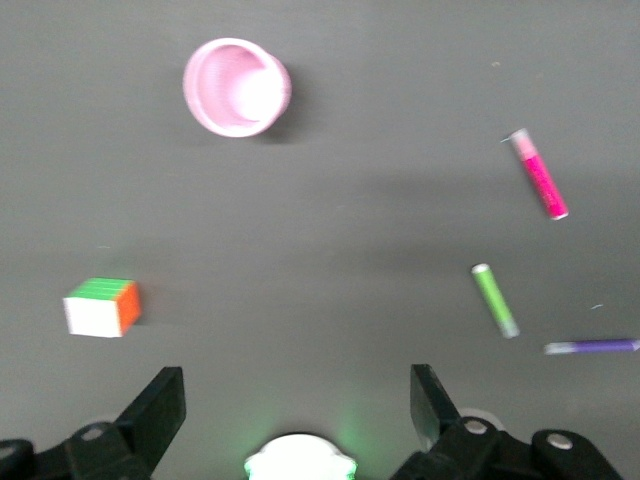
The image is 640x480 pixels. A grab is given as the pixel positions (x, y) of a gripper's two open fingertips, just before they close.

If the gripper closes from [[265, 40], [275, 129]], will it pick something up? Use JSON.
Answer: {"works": true}

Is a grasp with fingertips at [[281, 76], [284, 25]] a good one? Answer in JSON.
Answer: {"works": false, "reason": "finger_hits_object"}

